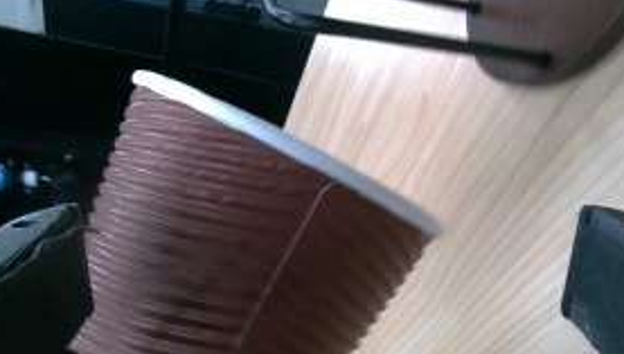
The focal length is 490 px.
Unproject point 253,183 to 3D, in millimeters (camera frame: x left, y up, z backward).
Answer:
(11, -1, -93)

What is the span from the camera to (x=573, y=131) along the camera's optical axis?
0.715 feet

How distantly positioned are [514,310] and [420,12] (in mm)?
215

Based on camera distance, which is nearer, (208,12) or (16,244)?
(16,244)

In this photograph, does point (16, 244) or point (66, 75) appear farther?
point (66, 75)

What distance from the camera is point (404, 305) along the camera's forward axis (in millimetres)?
330

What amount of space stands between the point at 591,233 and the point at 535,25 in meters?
0.17

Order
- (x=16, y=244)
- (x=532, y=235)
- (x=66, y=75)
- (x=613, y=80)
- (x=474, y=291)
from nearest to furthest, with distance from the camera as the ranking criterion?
(x=16, y=244) < (x=613, y=80) < (x=532, y=235) < (x=474, y=291) < (x=66, y=75)

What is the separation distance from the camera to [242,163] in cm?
9.4

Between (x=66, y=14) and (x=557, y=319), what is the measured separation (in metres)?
1.52

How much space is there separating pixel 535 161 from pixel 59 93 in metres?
1.35

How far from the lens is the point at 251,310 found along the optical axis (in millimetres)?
97

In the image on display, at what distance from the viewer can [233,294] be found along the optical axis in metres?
0.10

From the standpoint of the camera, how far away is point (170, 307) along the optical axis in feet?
0.32

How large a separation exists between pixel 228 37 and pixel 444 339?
4.440ft

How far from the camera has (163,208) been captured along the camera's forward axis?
0.10 meters

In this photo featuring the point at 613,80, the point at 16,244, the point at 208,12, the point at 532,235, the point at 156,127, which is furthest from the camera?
the point at 208,12

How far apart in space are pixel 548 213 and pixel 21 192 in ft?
4.63

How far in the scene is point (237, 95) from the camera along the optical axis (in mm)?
1500

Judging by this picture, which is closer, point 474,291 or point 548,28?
point 548,28

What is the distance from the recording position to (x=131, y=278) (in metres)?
0.10

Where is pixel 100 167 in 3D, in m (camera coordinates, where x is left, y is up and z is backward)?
(0.600, 0.026, -1.351)

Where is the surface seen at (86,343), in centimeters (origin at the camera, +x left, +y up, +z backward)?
(5.0, -3.7, -10.4)
